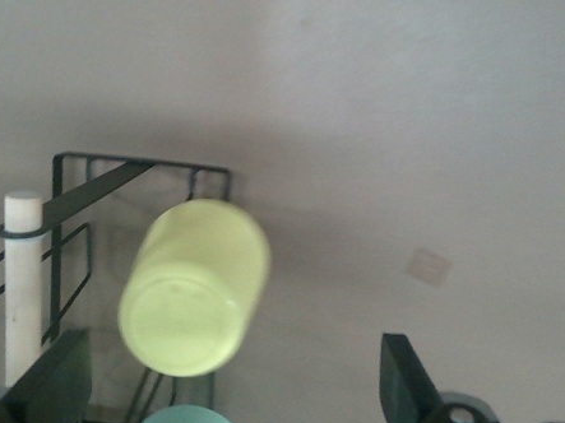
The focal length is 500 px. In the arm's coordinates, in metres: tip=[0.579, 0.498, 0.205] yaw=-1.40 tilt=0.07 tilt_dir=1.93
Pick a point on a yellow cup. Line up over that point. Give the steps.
Yellow cup: at (189, 300)
Spot straight below the gripper: (275, 209)
Error right in the image ≈ -0.027 m
Error up in the image ≈ -0.002 m
Image right, in the arm's axes = (cos(yaw), sin(yaw)) = (cos(-1.40), sin(-1.40)) = (0.170, -0.985)
Image up, in the arm's axes = (-sin(yaw), cos(yaw)) = (0.985, 0.170)
Move = error right × image right + error up × image up = -0.027 × (0.170, -0.985) + (-0.002) × (0.985, 0.170) = (-0.007, 0.026) m
New position = tip + move = (0.579, 0.498) + (-0.007, 0.026) = (0.572, 0.524) m
Length of the move = √((-0.007)² + 0.026²) = 0.027 m
Lined up to begin with (within 0.02 m)? 0.027 ≥ 0.02, so no
